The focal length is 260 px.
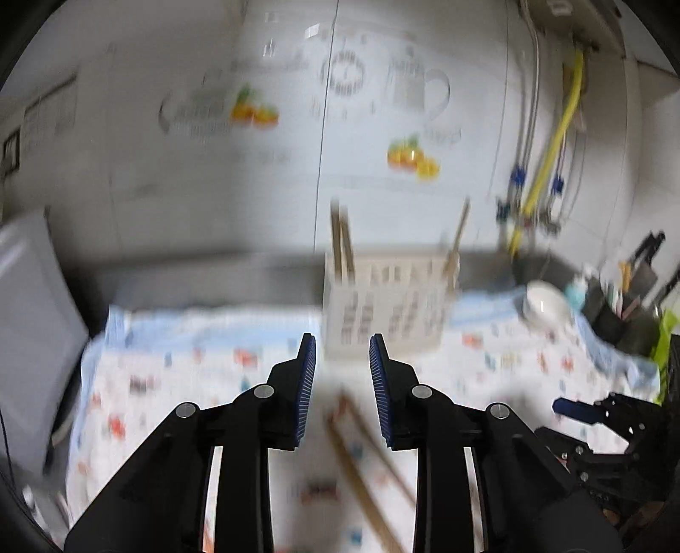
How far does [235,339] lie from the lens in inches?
14.62

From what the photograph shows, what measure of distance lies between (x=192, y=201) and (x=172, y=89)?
0.17 meters

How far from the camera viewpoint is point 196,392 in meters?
0.28

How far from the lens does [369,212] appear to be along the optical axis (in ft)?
1.33

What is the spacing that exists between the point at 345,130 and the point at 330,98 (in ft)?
0.17

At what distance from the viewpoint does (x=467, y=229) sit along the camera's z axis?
1.553 ft

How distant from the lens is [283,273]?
38.8 cm

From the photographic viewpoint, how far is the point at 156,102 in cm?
22.9

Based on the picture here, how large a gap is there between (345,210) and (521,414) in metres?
0.42

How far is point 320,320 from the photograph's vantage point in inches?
16.69

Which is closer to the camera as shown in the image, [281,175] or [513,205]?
[281,175]

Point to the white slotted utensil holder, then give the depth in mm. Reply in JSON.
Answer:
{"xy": [382, 306], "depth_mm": 315}

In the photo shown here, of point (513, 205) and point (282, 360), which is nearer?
point (282, 360)

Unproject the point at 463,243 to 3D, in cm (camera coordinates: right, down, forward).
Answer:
(24.4, -6.4, 48.9)

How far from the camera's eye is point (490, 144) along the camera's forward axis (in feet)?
1.27

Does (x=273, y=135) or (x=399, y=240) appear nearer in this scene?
(x=273, y=135)

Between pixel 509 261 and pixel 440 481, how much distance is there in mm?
611

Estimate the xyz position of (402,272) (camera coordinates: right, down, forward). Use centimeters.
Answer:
(8.6, -0.4, 37.2)
